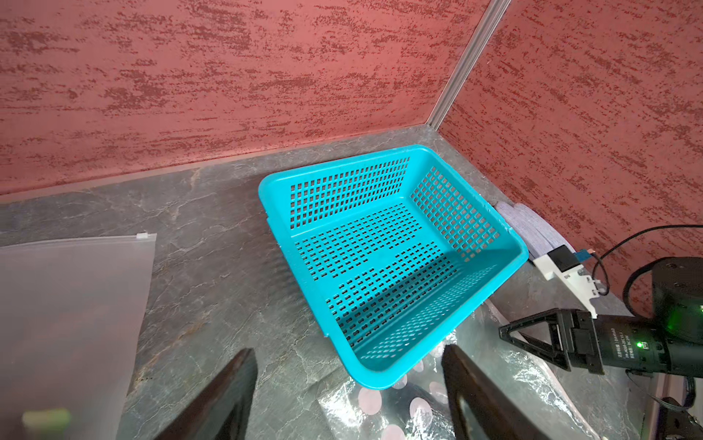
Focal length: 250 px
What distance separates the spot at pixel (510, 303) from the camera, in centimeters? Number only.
45.2
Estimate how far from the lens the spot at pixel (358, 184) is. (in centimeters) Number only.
43.5
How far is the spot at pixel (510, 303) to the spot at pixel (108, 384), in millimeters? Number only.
572
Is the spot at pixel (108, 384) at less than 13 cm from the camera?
no
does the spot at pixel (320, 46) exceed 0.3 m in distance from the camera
yes
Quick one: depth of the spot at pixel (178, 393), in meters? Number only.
0.253
